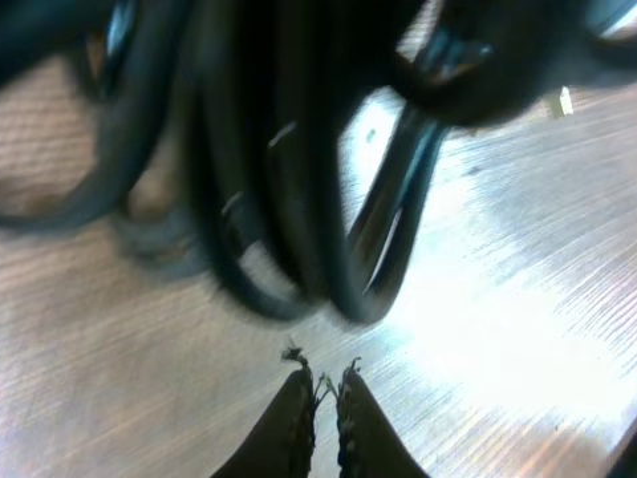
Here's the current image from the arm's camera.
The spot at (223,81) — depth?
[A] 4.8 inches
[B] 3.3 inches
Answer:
[A] 4.8 inches
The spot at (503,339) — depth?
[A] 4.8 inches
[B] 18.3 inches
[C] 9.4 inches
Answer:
[C] 9.4 inches
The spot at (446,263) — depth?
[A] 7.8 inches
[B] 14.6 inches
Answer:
[A] 7.8 inches
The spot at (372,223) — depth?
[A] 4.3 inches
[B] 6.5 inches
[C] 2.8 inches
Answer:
[B] 6.5 inches
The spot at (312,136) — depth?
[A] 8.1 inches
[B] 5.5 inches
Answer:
[B] 5.5 inches
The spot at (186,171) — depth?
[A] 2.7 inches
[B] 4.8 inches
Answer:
[B] 4.8 inches
